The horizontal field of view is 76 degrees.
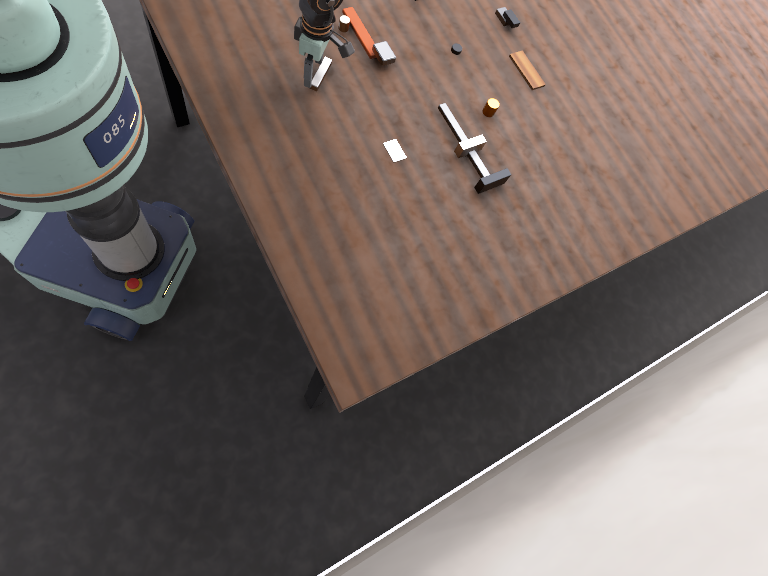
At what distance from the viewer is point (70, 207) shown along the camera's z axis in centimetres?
91.9

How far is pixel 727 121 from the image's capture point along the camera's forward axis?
1443 mm

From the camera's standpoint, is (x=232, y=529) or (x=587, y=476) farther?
(x=232, y=529)

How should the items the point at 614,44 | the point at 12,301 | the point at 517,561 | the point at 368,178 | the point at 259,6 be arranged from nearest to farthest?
the point at 517,561
the point at 368,178
the point at 259,6
the point at 614,44
the point at 12,301

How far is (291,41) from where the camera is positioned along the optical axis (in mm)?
1209

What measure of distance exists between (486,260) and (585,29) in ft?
2.791

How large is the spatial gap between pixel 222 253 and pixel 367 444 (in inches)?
33.19

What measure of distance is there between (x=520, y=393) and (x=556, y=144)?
948 mm

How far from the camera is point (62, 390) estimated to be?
5.012 feet

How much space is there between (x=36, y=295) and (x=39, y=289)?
0.021 metres

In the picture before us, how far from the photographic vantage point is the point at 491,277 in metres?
1.102

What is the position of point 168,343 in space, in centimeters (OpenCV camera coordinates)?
(-71.2, 18.3, 163.9)

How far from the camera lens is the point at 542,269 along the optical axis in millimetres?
1137

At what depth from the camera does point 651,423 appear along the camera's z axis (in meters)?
1.279

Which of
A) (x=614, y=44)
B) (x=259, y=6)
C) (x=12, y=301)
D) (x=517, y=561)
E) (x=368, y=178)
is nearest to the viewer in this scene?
(x=517, y=561)

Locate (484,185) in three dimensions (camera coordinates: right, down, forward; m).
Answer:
(0.230, -0.235, 1.135)

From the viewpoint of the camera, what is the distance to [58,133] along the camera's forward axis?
0.756 m

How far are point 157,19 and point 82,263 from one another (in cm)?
71.2

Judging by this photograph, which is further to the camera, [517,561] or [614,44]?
[614,44]

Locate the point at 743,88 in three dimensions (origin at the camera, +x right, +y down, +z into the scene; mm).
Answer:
(1095, -608, 1510)

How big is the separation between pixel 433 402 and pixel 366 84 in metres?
1.078

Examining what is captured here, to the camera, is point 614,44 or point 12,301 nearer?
point 614,44

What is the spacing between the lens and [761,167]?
140.7cm
